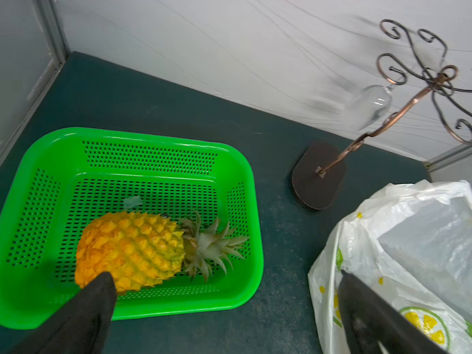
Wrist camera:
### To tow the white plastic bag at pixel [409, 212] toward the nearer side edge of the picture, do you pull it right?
yes

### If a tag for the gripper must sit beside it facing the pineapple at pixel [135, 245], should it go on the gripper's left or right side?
left

